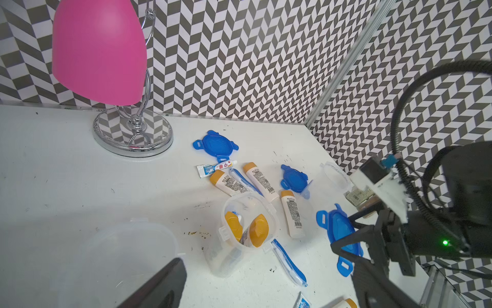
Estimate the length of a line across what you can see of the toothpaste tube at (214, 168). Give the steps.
Physical size ≈ 9.8 cm
Edges: (198, 172), (234, 164)
Apparent size = √((234 − 198)² + (172 − 164)²) = 37 px
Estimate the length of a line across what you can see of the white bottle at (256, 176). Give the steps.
Physical size ≈ 11.6 cm
Edges: (246, 164), (273, 199)
Apparent size = √((273 − 246)² + (199 − 164)²) = 44 px
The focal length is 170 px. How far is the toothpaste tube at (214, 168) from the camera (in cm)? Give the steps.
Distance from the camera = focal length × physical size / apparent size = 170 × 9.8 / 37 = 45.0 cm
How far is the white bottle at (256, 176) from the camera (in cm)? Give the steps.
Distance from the camera = focal length × physical size / apparent size = 170 × 11.6 / 44 = 44.8 cm
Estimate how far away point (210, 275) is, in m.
0.293
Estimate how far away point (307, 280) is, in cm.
36.2
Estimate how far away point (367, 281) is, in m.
0.077
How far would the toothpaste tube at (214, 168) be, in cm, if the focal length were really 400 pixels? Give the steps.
Distance from the camera = focal length × physical size / apparent size = 400 × 9.8 / 37 = 105.9 cm
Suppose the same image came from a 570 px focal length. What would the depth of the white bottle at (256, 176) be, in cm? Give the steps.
Distance from the camera = focal length × physical size / apparent size = 570 × 11.6 / 44 = 150.3 cm
